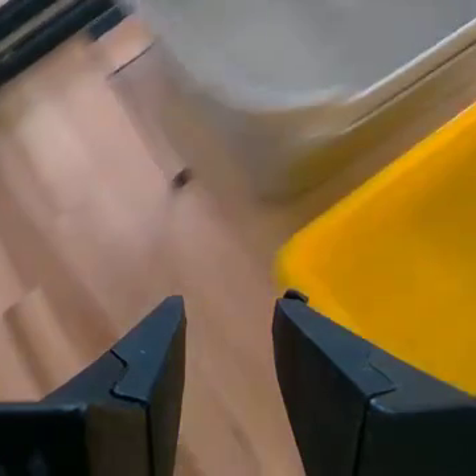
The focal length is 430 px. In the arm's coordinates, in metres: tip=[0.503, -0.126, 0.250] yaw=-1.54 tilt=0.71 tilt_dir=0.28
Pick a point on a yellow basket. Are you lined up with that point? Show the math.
Yellow basket: at (448, 263)
Spot straight below the gripper: (268, 361)
Offset right in the picture ≈ 0.088 m
Offset up in the picture ≈ 0.034 m
Picture right, in the arm's axes = (cos(yaw), sin(yaw)) = (cos(-1.54), sin(-1.54)) = (0.031, -1.000)
Picture up, in the arm's axes = (-sin(yaw), cos(yaw)) = (1.000, 0.031)
Move = offset right × picture right + offset up × picture up = 0.088 × (0.031, -1.000) + 0.034 × (1.000, 0.031) = (0.037, -0.087) m
New position = tip + move = (0.503, -0.126) + (0.037, -0.087) = (0.540, -0.213) m
Distance to move = √(0.037² + (-0.087)²) = 0.095 m
Lined up (within 0.02 m)? 0.095 ≥ 0.02, so no
